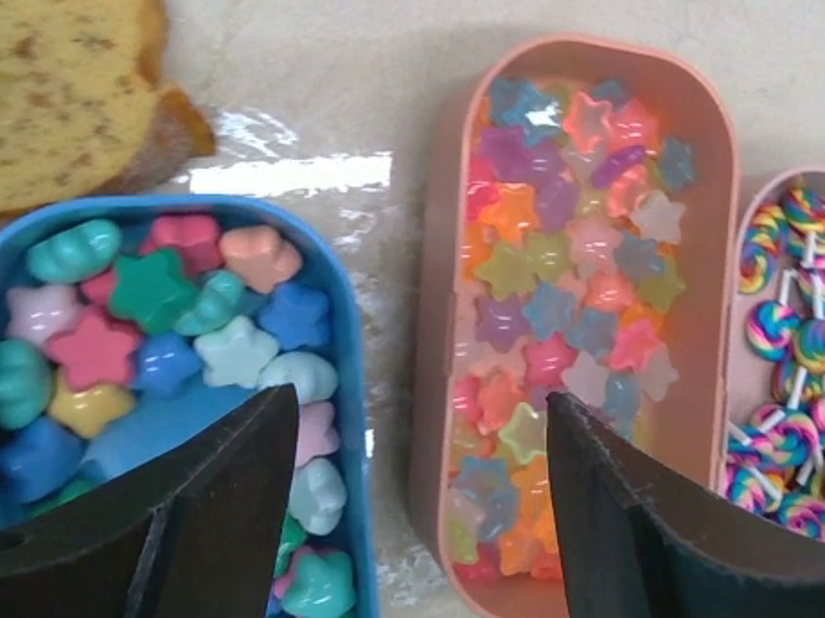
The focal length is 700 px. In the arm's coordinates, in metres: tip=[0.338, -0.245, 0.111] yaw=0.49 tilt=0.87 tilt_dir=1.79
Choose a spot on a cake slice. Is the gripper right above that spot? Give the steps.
Cake slice: pixel (22, 96)
Going straight down, the gripper lands at: (363, 370)
Offset right in the picture ≈ -0.090 m
Offset up in the picture ≈ 0.074 m
Picture right, in the arm's axes = (cos(yaw), sin(yaw)) = (cos(0.49), sin(0.49)) = (0.882, 0.471)
Picture up, in the arm's axes = (-sin(yaw), cos(yaw)) = (-0.471, 0.882)
Move = offset right × picture right + offset up × picture up = -0.090 × (0.882, 0.471) + 0.074 × (-0.471, 0.882) = (-0.114, 0.023) m
New position = tip + move = (0.338, -0.245) + (-0.114, 0.023) = (0.224, -0.222) m
Distance to move = √((-0.114)² + 0.023²) = 0.116 m
Lined up (within 0.02 m)? 0.116 ≥ 0.02, so no
